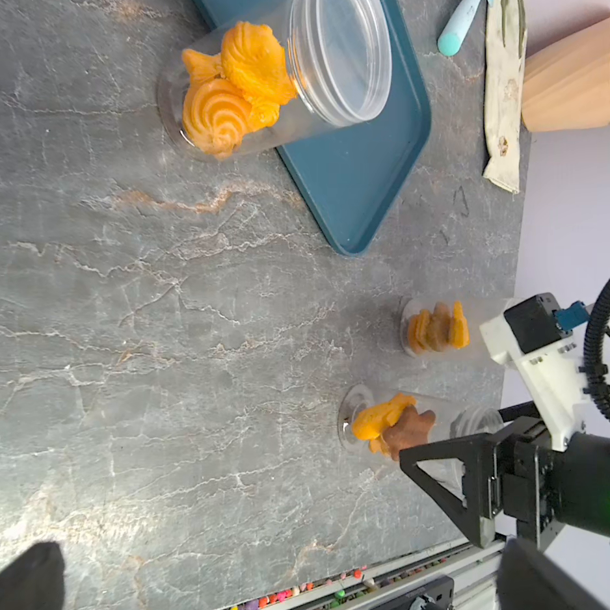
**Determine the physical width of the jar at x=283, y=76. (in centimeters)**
6.9 centimeters

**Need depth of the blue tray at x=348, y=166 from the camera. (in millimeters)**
385 millimeters

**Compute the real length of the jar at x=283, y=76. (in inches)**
5.3 inches

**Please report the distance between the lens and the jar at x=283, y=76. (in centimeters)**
20.9 centimeters

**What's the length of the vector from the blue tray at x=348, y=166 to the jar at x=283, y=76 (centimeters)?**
18.7 centimeters

